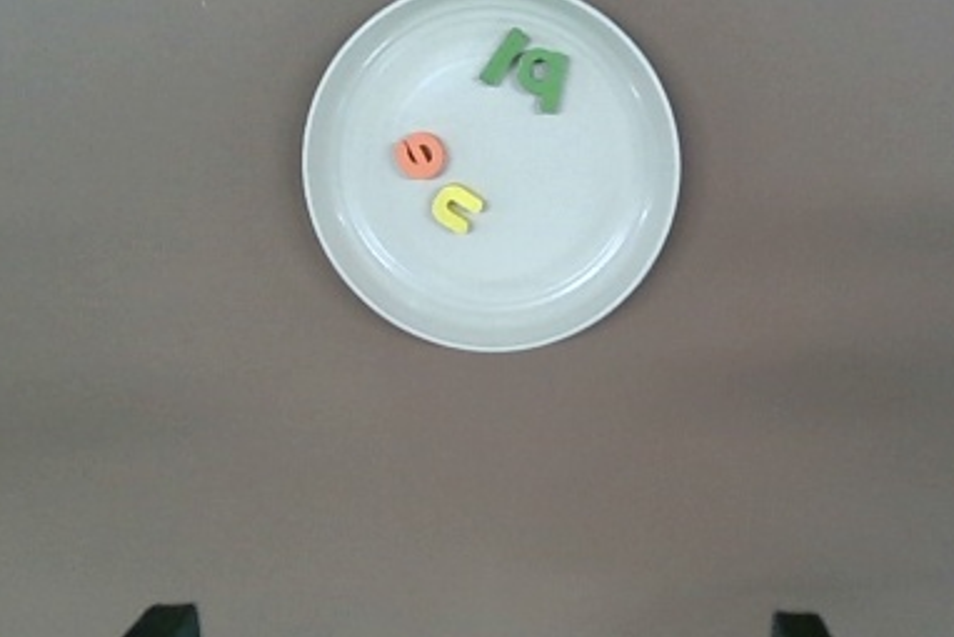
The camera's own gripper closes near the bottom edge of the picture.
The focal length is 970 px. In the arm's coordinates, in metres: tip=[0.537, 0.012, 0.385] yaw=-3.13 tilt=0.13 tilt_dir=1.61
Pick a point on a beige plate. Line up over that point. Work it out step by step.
Beige plate: pixel (578, 216)
Spot straight below the gripper: (528, 216)
Offset right in the image ≈ 0.028 m
Offset up in the image ≈ 0.001 m
Image right, in the arm's axes = (cos(yaw), sin(yaw)) = (cos(-3.13), sin(-3.13)) = (-1.000, -0.012)
Image up, in the arm's axes = (-sin(yaw), cos(yaw)) = (0.012, -1.000)
Move = offset right × image right + offset up × image up = 0.028 × (-1.000, -0.012) + 0.001 × (0.012, -1.000) = (-0.028, -0.001) m
Goal = tip + move = (0.537, 0.012) + (-0.028, -0.001) = (0.509, 0.011) m
Length of the move = √((-0.028)² + (-0.001)²) = 0.028 m
Lined up before moving (within 0.02 m)? 0.028 ≥ 0.02, so no
